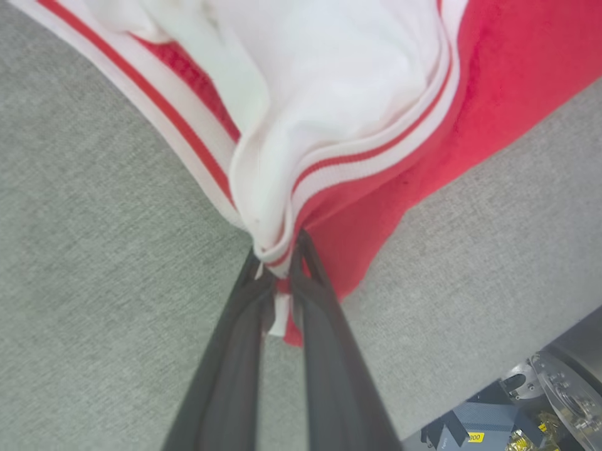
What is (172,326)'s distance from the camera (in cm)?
12.7

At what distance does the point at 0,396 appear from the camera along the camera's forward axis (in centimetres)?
12.9

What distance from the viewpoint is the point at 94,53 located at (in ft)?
0.32

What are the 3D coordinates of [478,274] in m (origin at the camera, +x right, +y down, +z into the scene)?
(0.082, 0.023, 0.141)

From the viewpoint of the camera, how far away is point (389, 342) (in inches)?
5.75

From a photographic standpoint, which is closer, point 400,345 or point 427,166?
point 427,166

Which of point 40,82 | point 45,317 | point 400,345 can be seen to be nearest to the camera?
point 40,82

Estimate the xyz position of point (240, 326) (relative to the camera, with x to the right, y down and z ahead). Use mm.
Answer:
(-13, 22, 68)

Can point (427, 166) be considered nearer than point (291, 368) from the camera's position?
Yes

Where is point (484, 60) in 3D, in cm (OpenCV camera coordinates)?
(6.7, -6.1, 10.8)

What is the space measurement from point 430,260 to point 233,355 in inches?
3.99

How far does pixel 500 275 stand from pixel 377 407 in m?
0.12

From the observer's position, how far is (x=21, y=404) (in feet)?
0.43

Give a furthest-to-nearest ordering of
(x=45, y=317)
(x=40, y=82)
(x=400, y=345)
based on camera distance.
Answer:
(x=400, y=345) > (x=45, y=317) > (x=40, y=82)

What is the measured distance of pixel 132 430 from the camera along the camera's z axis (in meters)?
0.14

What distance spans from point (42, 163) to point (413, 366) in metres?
0.18

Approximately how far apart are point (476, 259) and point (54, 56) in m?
0.18

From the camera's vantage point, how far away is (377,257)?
13.1 centimetres

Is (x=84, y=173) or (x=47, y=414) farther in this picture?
(x=47, y=414)

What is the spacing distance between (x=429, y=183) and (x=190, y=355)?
0.403 ft

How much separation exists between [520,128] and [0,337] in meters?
0.23

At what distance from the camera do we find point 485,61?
0.356 feet

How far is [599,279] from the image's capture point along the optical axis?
0.15 m
